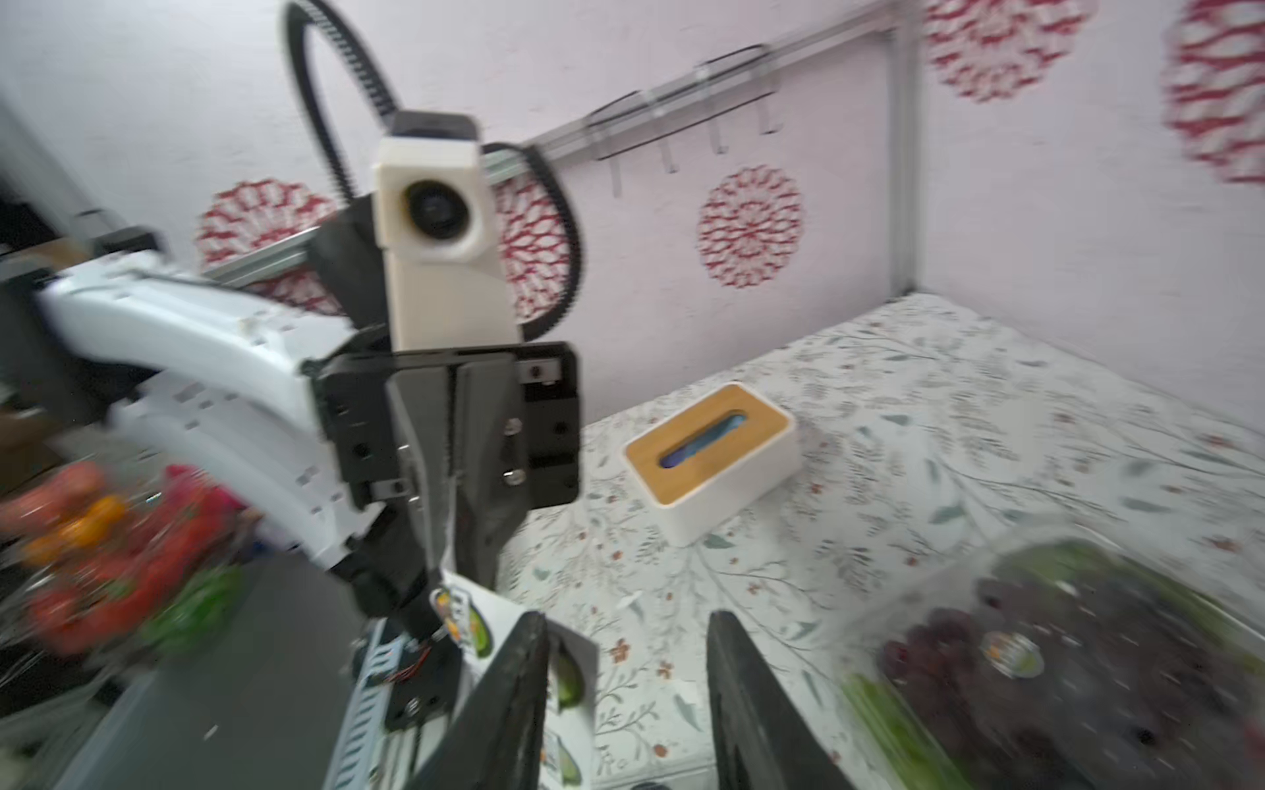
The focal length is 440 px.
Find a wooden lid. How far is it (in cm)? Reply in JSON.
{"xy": [712, 451], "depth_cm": 48.5}
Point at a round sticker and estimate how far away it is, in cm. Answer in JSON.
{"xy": [1006, 653], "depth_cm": 24.3}
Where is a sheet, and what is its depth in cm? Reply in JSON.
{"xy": [466, 616], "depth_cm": 10.2}
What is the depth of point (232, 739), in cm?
46.5
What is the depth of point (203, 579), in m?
0.610
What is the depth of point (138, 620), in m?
0.550
